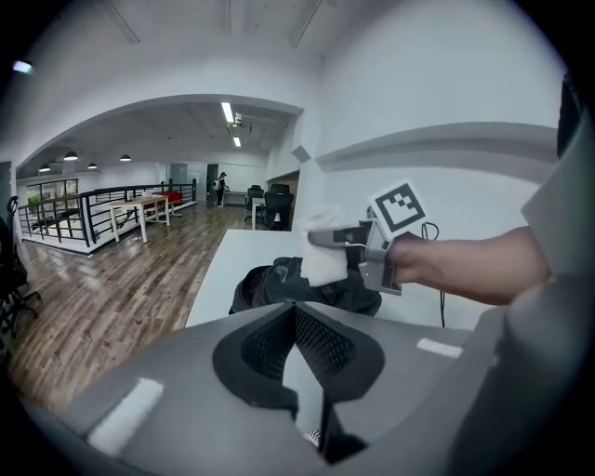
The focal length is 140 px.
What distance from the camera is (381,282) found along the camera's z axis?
18.3cm

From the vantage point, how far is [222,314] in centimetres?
29.1

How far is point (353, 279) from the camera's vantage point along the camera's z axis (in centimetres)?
35.8

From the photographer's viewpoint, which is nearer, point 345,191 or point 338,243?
point 338,243

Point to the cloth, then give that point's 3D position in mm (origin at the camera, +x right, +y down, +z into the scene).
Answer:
(323, 259), at (54, 43, 246)

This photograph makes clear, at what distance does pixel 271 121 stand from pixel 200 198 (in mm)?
4064

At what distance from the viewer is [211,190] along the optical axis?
16.705 feet

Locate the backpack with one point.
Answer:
(279, 287)

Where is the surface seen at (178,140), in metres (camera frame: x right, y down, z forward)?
(-4.180, -3.484, 3.656)

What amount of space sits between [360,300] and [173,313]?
1.410 meters

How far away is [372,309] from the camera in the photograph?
0.282m

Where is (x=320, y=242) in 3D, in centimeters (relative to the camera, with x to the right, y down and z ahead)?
(4.7, 1.0, 23.8)

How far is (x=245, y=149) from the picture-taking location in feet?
16.248

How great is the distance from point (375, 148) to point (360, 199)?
0.417 m

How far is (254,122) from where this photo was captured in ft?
9.812

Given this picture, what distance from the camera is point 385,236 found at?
162 millimetres

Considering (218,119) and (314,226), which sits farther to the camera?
(218,119)

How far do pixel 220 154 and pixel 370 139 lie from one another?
5790 millimetres

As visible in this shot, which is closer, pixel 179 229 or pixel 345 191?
pixel 345 191
